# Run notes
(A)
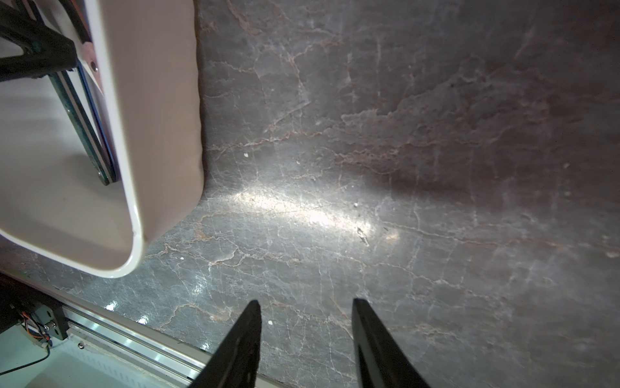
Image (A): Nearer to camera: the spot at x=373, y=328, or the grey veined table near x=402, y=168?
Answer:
the spot at x=373, y=328
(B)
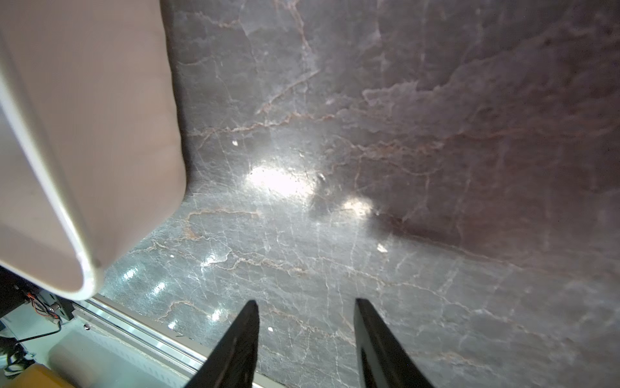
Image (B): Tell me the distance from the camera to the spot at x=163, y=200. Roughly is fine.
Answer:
118 millimetres
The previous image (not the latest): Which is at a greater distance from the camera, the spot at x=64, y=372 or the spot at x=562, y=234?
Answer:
the spot at x=64, y=372
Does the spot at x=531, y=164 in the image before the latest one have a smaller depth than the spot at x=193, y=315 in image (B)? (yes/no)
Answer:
yes
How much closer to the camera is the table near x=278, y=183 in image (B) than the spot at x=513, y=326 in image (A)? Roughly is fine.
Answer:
21 millimetres
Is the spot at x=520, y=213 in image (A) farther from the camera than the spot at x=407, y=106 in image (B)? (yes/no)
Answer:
yes
